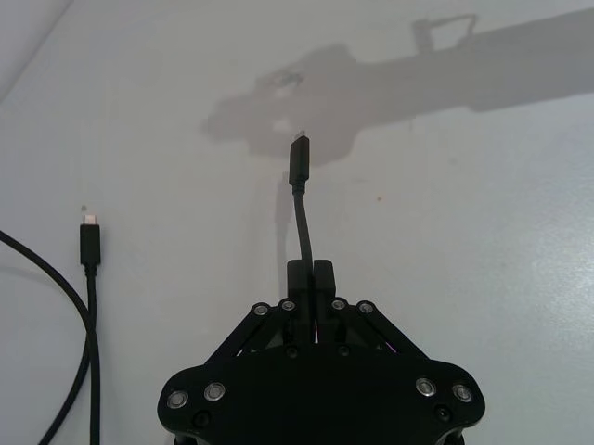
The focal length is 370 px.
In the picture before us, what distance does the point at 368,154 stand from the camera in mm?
270

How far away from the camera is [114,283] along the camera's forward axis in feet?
0.846

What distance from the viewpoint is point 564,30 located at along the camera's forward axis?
0.953ft

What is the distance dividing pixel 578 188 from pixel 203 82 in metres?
0.301

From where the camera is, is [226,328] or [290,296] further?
[226,328]

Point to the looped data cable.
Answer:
[299, 159]

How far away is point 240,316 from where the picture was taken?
23.7 cm

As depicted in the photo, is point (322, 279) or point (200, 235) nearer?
point (322, 279)

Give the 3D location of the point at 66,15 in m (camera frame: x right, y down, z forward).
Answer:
(-0.252, -0.219, 0.393)

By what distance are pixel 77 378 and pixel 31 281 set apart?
8.7 centimetres

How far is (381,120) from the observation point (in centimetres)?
28.1

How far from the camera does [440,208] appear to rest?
0.803 feet

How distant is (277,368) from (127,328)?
0.173m

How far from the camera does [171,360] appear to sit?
0.231 meters

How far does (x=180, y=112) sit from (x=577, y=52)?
12.65 inches

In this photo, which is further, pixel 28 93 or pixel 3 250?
pixel 28 93

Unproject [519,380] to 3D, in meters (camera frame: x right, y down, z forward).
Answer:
(0.120, 0.089, 0.197)

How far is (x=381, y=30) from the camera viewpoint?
0.321 m
